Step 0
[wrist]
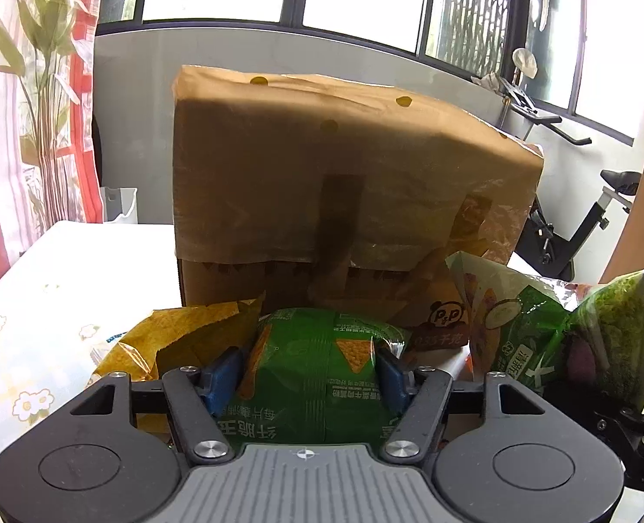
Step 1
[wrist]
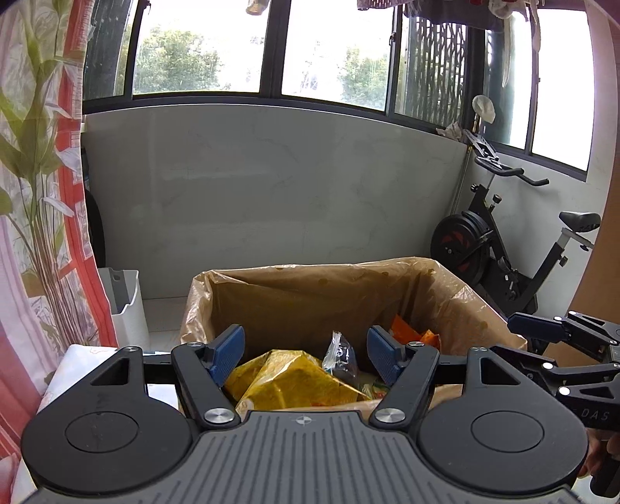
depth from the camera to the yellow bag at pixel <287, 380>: 8.8 in.
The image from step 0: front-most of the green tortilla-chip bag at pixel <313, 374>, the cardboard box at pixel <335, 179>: The green tortilla-chip bag.
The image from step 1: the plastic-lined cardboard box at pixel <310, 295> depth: 13.4 in.
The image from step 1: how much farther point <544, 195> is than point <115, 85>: 7.1 in.
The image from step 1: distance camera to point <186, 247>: 54.4 in.
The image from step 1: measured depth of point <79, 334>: 19.8 in.
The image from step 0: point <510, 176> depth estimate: 9.0 in.
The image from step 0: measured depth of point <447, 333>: 12.4 in.
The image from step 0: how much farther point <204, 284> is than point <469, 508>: 7.7 in.
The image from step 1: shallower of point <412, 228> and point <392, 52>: Point <392, 52>.
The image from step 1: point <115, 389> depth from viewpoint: 2.5 in.
